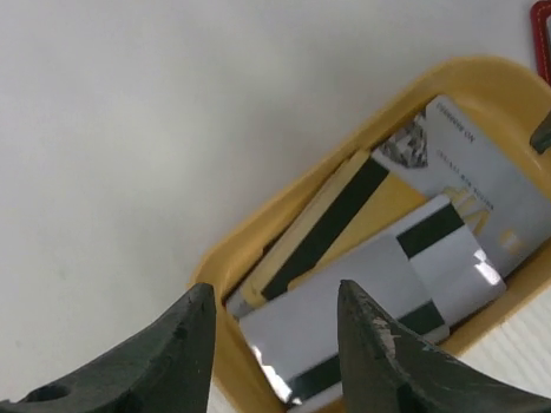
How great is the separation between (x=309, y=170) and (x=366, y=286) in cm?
6.1

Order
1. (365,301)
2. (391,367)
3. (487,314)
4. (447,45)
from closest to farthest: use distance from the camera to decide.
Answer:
(391,367) < (365,301) < (487,314) < (447,45)

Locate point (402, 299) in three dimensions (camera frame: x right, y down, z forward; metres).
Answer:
(0.060, 0.043, 0.236)

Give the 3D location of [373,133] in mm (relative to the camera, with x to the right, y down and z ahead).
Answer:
(48, -35, 251)

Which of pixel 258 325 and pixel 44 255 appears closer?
pixel 258 325

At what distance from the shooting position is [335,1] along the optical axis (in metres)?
0.273

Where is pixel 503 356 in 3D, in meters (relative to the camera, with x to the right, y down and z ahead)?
(0.111, 0.073, 0.242)

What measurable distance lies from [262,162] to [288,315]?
80mm

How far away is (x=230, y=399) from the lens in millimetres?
223

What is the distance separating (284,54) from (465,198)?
11.8cm

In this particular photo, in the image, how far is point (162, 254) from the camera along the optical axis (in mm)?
265

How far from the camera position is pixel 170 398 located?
0.085 m

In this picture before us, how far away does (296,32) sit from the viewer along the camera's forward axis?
0.895ft

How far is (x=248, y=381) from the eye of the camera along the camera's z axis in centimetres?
23.4

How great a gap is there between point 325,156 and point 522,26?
0.395 ft

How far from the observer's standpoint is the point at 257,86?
27.1cm

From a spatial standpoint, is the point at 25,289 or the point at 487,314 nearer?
the point at 487,314

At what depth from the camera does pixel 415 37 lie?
0.873 ft

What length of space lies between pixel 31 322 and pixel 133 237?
7.1cm

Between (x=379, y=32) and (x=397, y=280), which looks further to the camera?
(x=379, y=32)

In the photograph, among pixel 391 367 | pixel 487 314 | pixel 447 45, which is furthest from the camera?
pixel 447 45

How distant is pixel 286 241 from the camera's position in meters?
0.246

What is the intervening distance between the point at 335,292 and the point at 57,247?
0.489ft
